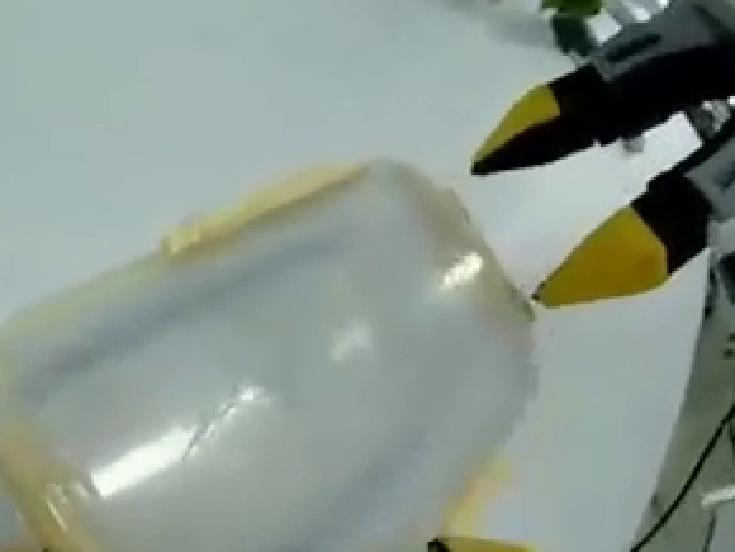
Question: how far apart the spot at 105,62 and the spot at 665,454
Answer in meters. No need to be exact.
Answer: 0.51 meters

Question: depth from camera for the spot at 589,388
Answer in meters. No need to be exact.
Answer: 0.36 meters from the camera.

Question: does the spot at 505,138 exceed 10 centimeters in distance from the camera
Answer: Yes

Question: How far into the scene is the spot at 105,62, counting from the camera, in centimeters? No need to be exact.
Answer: I'd say 23 centimeters.

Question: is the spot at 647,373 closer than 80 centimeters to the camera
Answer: Yes

